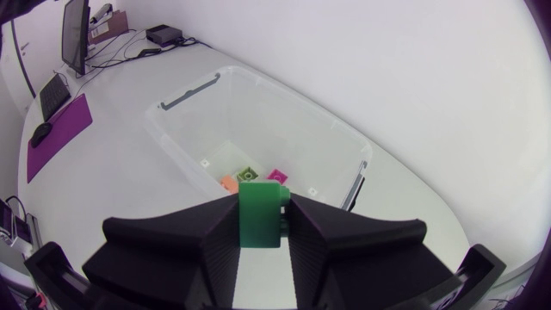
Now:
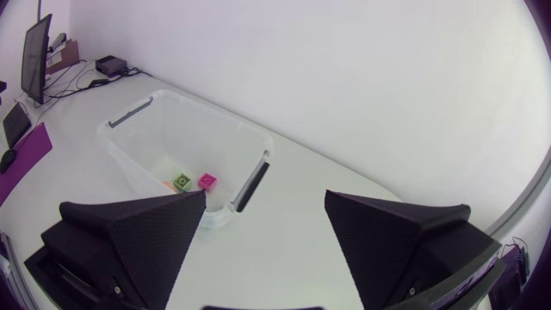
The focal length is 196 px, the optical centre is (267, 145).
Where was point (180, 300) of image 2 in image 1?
out of view
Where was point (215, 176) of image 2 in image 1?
[287, 174]
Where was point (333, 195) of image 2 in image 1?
on the gripper
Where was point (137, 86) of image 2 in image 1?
[194, 57]
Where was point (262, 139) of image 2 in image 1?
[359, 146]
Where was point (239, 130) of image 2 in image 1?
[331, 129]
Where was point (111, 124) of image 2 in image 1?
[164, 106]
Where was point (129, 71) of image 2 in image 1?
[185, 40]
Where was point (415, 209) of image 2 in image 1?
on the gripper
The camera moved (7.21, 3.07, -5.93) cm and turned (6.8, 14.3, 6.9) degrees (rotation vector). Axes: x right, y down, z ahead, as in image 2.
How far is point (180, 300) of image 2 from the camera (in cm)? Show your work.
In image 1: out of view, so can't triangulate
Estimated depth ~ 23.1 cm
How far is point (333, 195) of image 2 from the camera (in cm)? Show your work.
In image 1: it moves with the camera, so can't triangulate
Estimated depth ~ 9.4 cm
